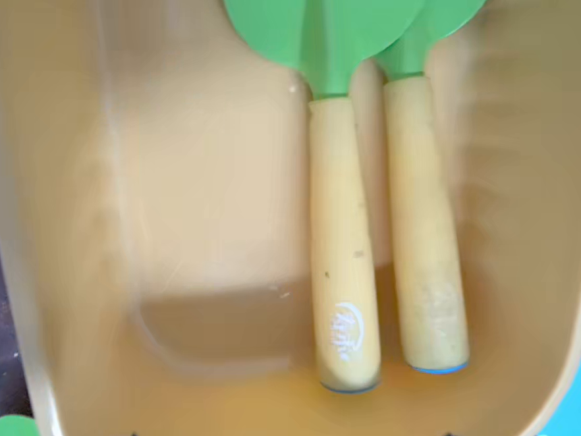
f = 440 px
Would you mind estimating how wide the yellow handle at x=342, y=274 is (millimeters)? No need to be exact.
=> About 21 mm.
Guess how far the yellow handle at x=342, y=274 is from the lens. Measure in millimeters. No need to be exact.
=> About 154 mm.
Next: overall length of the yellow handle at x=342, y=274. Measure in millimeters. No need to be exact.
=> About 97 mm.
